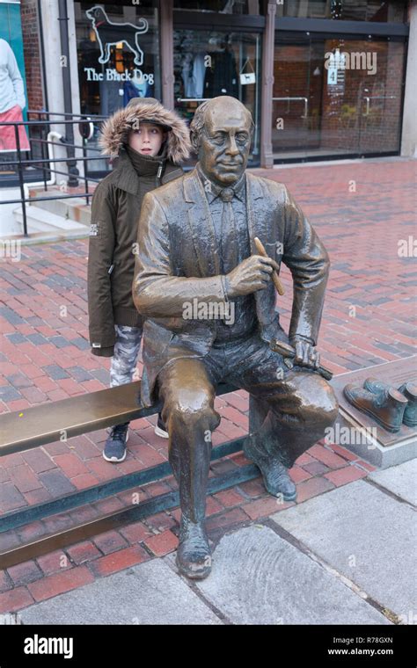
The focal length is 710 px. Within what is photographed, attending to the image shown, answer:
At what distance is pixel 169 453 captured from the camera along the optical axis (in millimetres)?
2984

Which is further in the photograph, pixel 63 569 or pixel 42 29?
pixel 42 29

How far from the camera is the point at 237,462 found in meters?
3.82

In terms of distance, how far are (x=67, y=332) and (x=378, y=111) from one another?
13.4 metres

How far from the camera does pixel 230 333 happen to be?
3.17 m

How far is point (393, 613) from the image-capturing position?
8.90 feet

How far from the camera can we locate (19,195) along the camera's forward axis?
1038cm

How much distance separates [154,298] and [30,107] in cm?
936

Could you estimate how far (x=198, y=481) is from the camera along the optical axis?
293cm

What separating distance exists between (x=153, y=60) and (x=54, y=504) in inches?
434

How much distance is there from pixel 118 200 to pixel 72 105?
8.40 m

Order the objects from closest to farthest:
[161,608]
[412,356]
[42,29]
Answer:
1. [161,608]
2. [412,356]
3. [42,29]

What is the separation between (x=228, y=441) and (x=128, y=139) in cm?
164

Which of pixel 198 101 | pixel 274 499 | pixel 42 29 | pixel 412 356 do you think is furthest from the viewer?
pixel 198 101

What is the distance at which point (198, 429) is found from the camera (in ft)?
9.33

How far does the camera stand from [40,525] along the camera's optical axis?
3.35 meters

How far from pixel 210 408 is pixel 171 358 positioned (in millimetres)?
348

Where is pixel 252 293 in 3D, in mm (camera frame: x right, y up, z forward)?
(193, 178, 3068)

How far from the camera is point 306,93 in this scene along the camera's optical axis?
1562cm

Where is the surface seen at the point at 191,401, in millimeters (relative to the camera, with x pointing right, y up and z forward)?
(-69, -270, 2834)

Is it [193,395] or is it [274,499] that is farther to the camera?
[274,499]

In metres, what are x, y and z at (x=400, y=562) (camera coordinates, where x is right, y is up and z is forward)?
(0.82, -0.98, 3.02)

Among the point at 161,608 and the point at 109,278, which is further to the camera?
the point at 109,278
